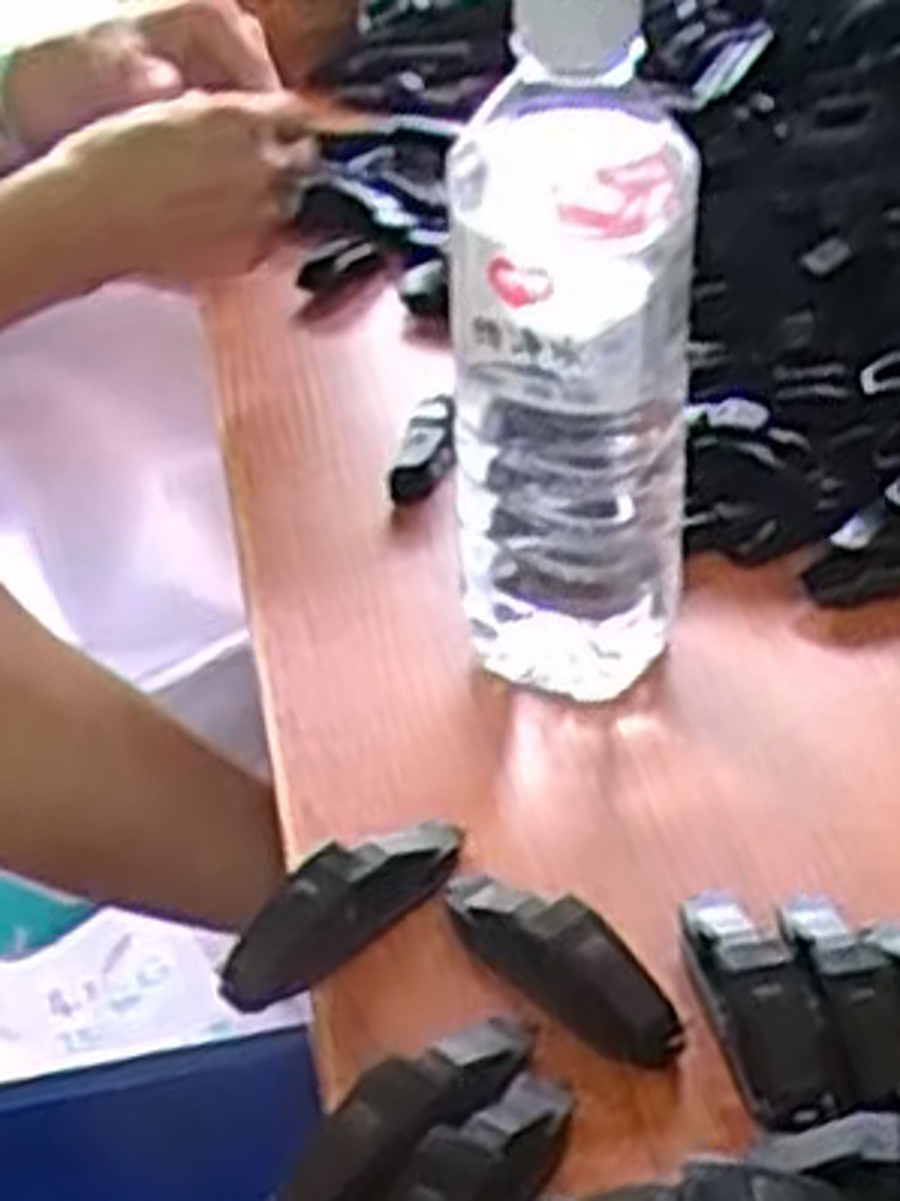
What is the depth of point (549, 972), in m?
0.449
